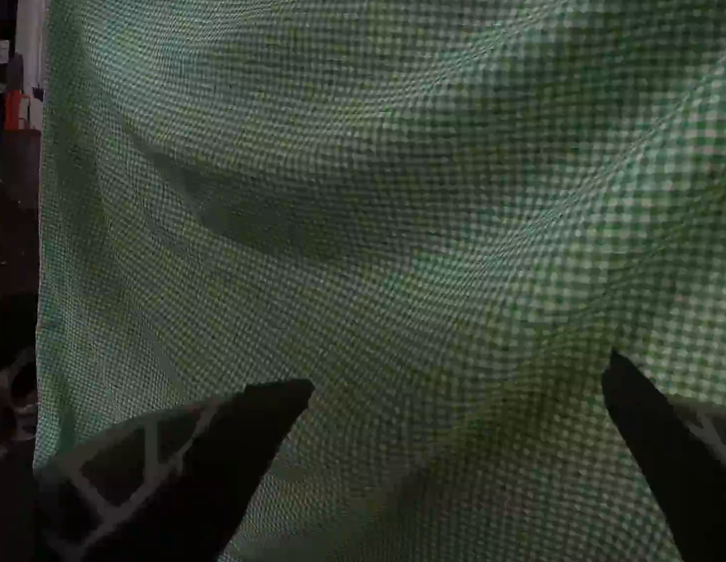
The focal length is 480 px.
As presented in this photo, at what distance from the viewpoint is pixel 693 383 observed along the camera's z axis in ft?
0.612

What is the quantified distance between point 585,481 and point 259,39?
1.144ft

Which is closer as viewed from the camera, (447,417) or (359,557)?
(447,417)

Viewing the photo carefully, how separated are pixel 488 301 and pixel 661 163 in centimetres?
10.2

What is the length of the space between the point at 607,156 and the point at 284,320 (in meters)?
0.245

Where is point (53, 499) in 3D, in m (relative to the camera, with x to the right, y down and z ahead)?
(-0.048, 0.033, 0.071)

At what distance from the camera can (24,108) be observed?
1632 mm

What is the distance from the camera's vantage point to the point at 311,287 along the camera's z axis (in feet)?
1.118

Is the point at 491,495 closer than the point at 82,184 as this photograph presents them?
Yes

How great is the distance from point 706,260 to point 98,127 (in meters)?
0.564

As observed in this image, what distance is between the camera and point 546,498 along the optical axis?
0.237m

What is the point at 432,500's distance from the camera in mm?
288

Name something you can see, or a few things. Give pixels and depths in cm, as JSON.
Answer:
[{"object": "hanging cloth", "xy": [442, 123], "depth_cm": 24.6}]

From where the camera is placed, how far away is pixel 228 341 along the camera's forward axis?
0.403m

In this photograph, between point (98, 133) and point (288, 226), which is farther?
point (98, 133)

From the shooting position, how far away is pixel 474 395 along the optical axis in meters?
0.243

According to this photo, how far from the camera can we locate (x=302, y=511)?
0.360 m

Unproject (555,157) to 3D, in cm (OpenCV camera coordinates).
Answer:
(9.1, -6.0, 21.9)
